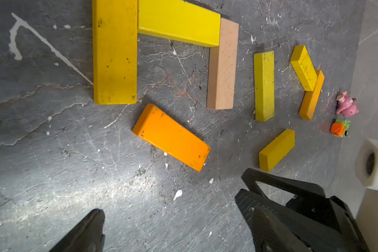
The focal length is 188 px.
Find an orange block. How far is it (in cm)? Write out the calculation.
Location: (171, 136)
Endpoints: (165, 152), (181, 125)
Span in pixels = √((181 − 165)² + (152 − 125)²) = 31 px
True span ≈ 2.8 cm
Depth = focal length × true span ÷ span in pixels = 188 × 2.8 ÷ 31 = 17.0 cm
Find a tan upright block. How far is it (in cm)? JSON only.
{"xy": [222, 64], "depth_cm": 19.7}
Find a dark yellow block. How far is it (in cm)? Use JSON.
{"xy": [114, 34], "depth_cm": 13.1}
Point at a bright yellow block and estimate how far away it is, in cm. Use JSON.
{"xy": [177, 16], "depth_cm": 15.9}
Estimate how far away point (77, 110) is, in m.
0.137
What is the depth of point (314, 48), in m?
0.363
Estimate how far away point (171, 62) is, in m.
0.178
